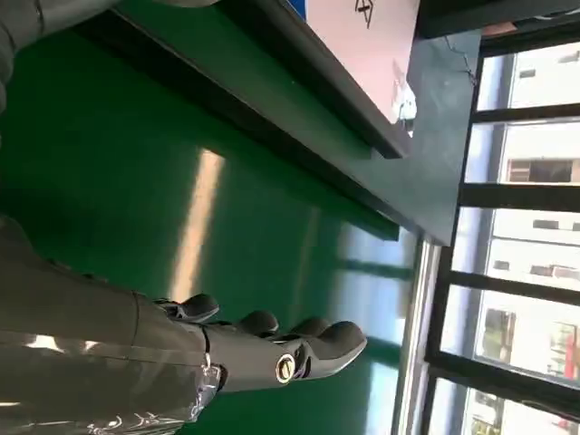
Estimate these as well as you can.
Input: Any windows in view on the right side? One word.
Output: Yes
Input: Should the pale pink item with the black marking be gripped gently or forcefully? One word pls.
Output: Gently
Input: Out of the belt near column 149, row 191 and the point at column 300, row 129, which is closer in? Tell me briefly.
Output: The belt near column 149, row 191.
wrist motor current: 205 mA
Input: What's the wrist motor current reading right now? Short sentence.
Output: The wrist motor current reads 205 mA.
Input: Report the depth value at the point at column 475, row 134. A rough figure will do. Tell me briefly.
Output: Around 2.8 meters.
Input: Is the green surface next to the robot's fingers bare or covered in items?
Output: The green surface next to the fingers is bare.
